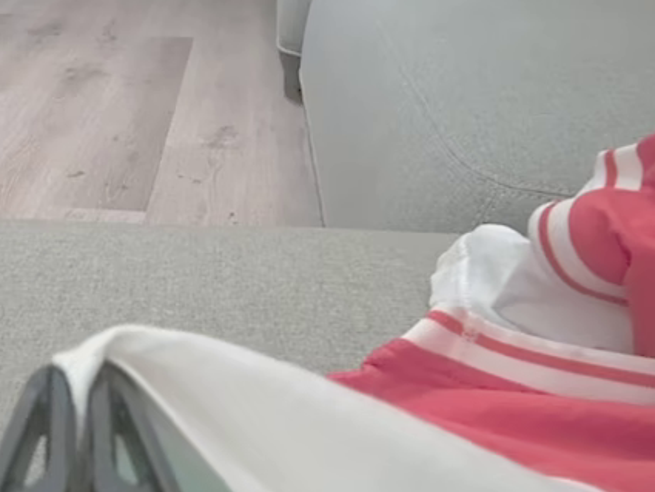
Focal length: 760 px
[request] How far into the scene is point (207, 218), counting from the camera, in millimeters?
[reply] 1243
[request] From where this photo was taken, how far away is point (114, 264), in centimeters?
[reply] 34.5
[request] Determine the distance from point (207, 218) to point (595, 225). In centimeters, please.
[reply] 102.5
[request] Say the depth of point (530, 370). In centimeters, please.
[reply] 23.1
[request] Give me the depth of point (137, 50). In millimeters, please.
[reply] 2111
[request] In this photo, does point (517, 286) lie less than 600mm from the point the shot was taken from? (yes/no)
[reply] yes
